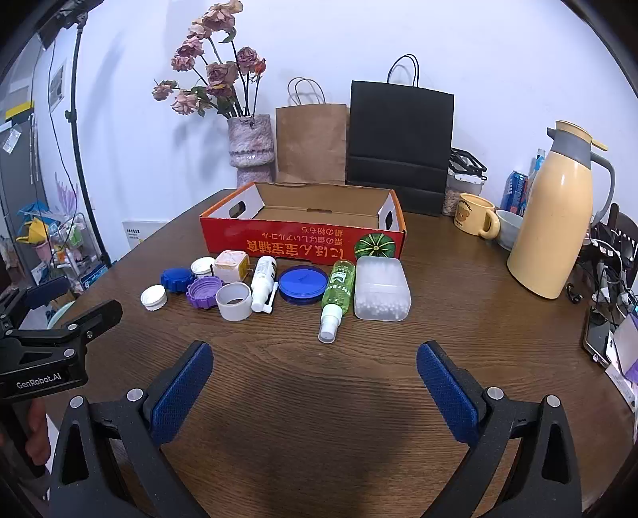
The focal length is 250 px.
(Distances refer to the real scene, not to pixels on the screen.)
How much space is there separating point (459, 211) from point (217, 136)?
766 millimetres

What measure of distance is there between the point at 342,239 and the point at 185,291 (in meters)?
0.237

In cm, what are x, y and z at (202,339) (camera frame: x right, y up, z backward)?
(-13.0, -8.1, -25.3)

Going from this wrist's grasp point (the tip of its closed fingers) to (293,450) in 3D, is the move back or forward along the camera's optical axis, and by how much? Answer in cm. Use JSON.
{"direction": "forward", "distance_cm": 2.9}

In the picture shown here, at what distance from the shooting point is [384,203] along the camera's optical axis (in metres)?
0.520

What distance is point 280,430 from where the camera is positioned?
6.83 inches

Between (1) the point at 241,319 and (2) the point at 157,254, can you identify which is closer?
(1) the point at 241,319

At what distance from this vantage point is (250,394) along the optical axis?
0.662 feet

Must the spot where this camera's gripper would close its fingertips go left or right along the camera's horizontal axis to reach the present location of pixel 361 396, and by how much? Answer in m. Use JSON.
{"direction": "right", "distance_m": 0.041}

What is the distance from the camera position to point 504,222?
40.8 cm

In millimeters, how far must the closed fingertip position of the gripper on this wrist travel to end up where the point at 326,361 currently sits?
120

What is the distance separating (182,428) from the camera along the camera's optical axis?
16.3 cm

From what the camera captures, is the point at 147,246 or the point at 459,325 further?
the point at 147,246

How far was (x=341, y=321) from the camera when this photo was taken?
28.1 cm

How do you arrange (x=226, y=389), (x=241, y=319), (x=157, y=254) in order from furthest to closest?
(x=157, y=254)
(x=241, y=319)
(x=226, y=389)

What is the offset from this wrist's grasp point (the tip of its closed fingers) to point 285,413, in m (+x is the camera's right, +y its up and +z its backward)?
(-0.028, -0.090, -0.058)

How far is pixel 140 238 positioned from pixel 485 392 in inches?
54.50

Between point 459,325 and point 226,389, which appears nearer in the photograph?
point 226,389

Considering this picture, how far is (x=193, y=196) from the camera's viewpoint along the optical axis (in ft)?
2.752

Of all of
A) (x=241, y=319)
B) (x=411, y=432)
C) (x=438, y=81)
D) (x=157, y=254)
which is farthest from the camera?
(x=438, y=81)

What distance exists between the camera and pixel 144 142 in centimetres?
73.8

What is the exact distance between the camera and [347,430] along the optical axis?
0.174 metres

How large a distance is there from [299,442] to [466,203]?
1.830 feet

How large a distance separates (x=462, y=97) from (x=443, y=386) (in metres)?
0.736

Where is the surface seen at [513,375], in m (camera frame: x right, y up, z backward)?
(0.229, -0.123, -0.193)

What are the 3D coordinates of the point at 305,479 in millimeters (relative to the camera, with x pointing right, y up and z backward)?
(-8, -162, -137)

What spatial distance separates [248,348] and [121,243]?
1409 mm
